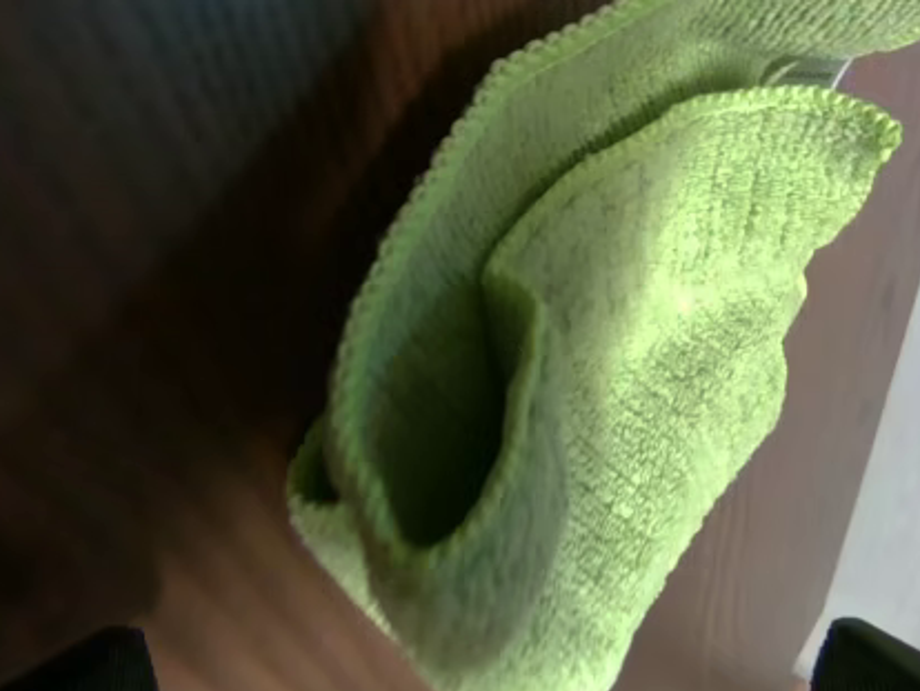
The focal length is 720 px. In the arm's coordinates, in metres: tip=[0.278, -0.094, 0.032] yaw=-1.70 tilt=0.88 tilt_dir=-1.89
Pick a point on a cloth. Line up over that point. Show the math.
Cloth: pixel (545, 423)
Where the gripper would land: (461, 656)
Offset right in the image ≈ 0.020 m
Offset up in the image ≈ 0.026 m
Image right, in the arm's axes = (cos(yaw), sin(yaw)) = (cos(-1.70), sin(-1.70)) = (-0.129, -0.992)
Image up, in the arm's axes = (-sin(yaw), cos(yaw)) = (0.992, -0.129)
Move = offset right * image right + offset up * image up = 0.020 * (-0.129, -0.992) + 0.026 * (0.992, -0.129) = (0.023, -0.023) m
Goal = tip + move = (0.278, -0.094) + (0.023, -0.023) = (0.301, -0.117) m
Distance to move = sqrt(0.023^2 + (-0.023)^2) = 0.033 m
Lined up before moving (within 0.02 m)? 0.033 >= 0.02, so no
